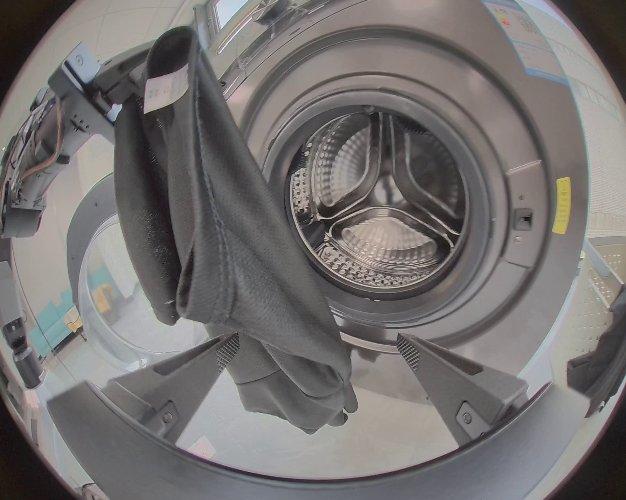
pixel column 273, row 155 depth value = 21.2 cm
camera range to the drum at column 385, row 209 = 43.9 cm
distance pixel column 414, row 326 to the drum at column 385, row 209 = 32.5 cm
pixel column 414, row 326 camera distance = 20.6 cm
